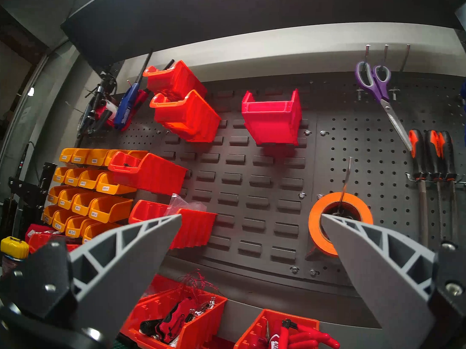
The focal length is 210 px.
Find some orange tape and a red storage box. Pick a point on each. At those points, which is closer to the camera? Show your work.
Orange tape: at (330, 200), depth ≈ 38.7 cm
Red storage box: at (154, 174), depth ≈ 44.2 cm
Compare the depths: 38.7 < 44.2
Closer to the camera: orange tape
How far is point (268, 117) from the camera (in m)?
0.391
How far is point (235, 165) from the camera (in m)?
0.520
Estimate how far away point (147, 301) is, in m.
0.315
